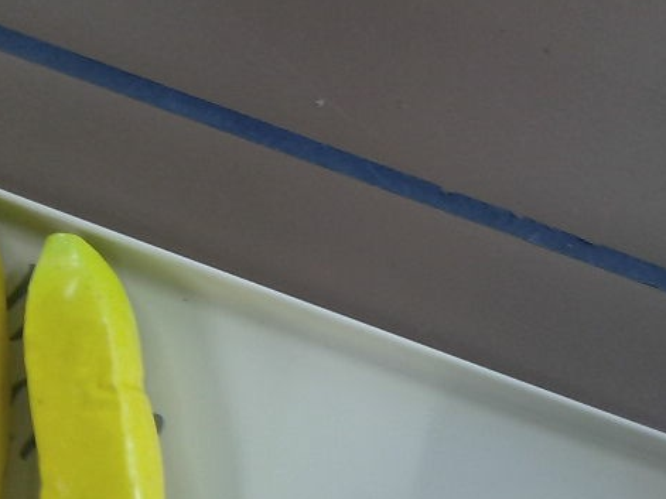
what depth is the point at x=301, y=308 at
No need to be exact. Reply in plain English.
246 mm from the camera.
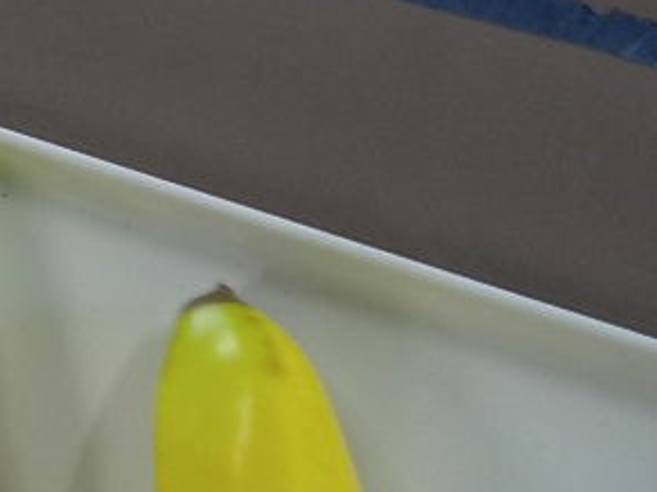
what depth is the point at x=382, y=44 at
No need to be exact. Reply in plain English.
236 mm from the camera.
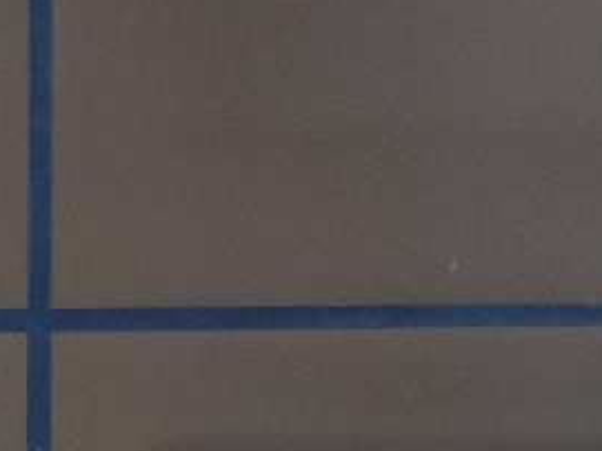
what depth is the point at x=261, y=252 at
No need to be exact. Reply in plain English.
437 mm from the camera.
